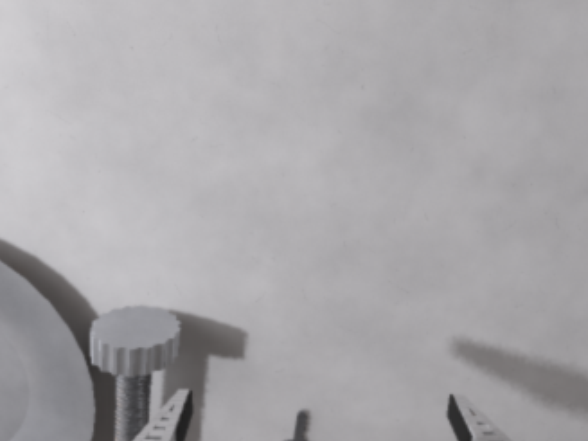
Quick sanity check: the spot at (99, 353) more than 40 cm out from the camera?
no
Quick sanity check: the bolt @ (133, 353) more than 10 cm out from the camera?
yes
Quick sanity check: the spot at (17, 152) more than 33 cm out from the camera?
no
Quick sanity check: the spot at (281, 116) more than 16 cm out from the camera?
yes
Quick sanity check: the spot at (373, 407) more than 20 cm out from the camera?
yes
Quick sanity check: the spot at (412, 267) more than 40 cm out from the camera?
no
